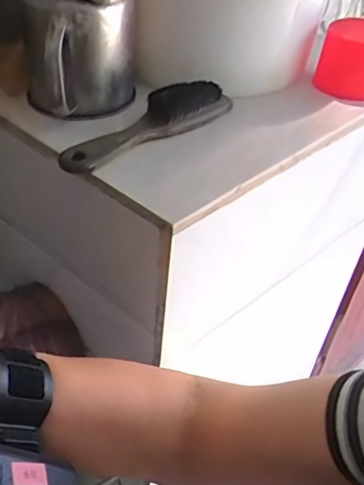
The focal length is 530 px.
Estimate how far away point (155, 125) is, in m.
0.387
